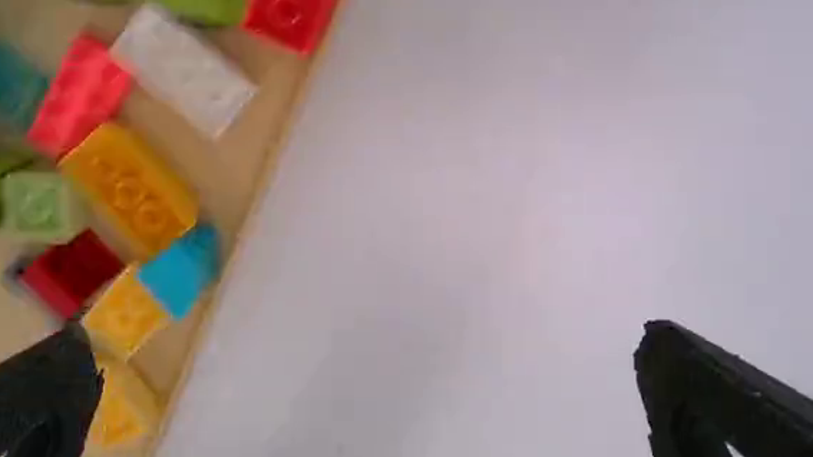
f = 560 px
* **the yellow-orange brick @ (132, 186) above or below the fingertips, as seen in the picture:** above
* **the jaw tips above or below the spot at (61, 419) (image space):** above
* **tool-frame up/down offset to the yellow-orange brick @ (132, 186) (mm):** 62 down
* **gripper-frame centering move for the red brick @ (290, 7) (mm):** 34 left and 22 up
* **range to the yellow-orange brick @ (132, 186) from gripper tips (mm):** 210
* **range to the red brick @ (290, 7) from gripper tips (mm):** 180
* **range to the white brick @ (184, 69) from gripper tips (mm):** 202
